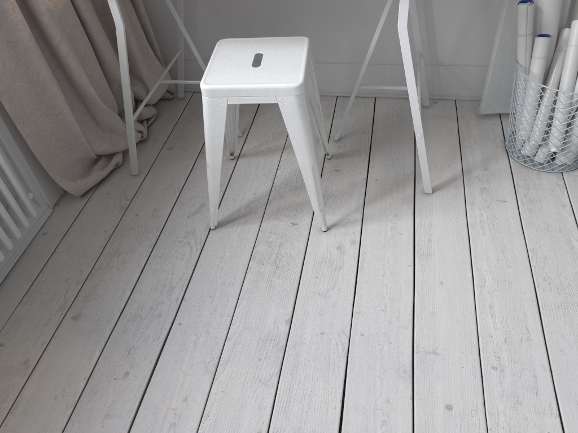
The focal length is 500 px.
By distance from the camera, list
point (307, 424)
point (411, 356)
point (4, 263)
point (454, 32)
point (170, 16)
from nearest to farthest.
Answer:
1. point (307, 424)
2. point (411, 356)
3. point (4, 263)
4. point (454, 32)
5. point (170, 16)

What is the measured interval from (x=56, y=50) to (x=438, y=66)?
1.48 meters

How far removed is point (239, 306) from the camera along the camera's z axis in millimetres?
1505

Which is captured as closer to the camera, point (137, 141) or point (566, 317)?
point (566, 317)

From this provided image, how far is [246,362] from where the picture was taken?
137cm

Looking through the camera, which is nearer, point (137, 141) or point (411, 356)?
point (411, 356)

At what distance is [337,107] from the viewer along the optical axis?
87.8 inches

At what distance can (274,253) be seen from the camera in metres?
1.64

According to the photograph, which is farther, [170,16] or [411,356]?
[170,16]

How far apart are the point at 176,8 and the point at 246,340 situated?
1.49m

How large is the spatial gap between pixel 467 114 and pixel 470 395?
1.26 meters

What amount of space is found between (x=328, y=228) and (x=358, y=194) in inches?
7.9

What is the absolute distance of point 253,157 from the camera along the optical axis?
2.02 m

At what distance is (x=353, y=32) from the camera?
82.0 inches

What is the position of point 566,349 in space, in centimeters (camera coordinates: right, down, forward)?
(74, 36, 133)

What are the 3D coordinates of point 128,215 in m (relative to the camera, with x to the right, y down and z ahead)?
(-0.59, 0.00, 1.83)

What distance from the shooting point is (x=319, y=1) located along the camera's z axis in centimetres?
202

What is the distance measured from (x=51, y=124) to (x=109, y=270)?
22.0 inches

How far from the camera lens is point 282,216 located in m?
1.76

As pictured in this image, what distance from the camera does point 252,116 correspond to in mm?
2228

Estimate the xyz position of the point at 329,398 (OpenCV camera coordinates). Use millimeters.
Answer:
(103, 470, 1281)

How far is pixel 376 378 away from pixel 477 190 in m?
0.82

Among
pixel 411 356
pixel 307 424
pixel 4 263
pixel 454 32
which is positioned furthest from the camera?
pixel 454 32
